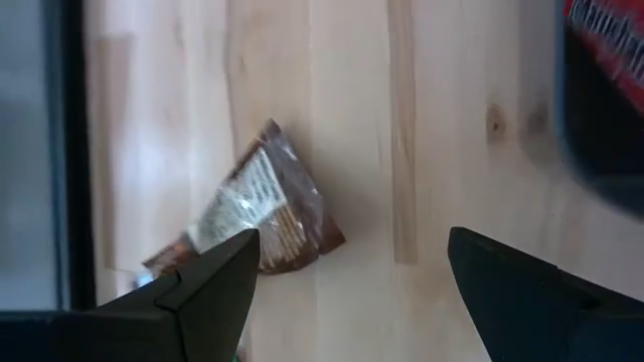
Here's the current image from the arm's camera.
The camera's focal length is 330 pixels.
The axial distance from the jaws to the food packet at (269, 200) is 0.063 meters.
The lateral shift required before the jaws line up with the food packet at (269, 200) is 0.040 meters to the left.
